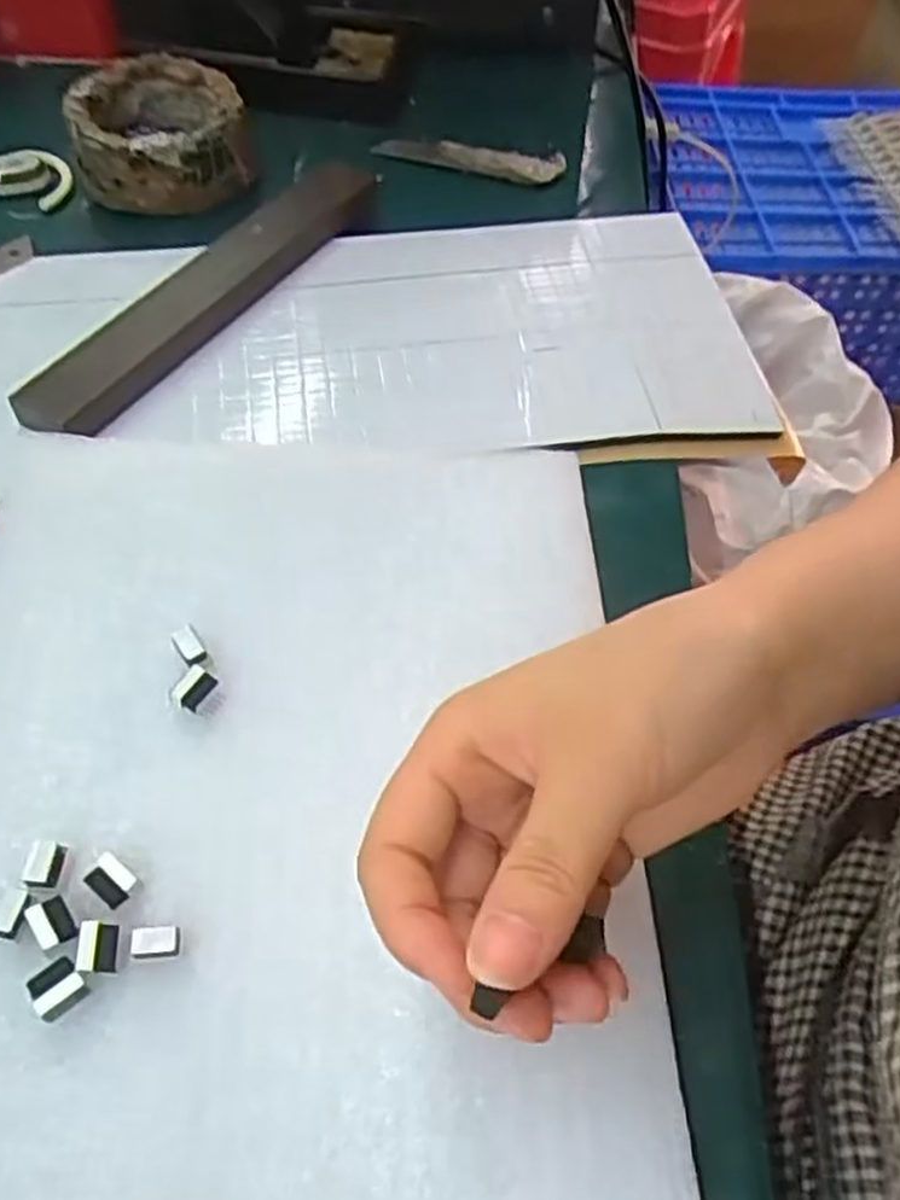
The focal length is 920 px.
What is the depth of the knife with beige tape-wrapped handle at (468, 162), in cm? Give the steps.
Endpoints: (371, 150), (565, 171)
Physical size ≈ 10.5 cm
Apparent size = √((565 − 371)² + (171 − 150)²) = 195 px
Distance = focal length × physical size ÷ apparent size = 920 × 10.5 ÷ 195 = 49.5 cm
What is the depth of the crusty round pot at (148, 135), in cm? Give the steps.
Endpoints: (68, 134), (250, 134)
Physical size ≈ 9.2 cm
Apparent size = 250 − 68 = 182 px
Distance = focal length × physical size ÷ apparent size = 920 × 9.2 ÷ 182 = 46.5 cm
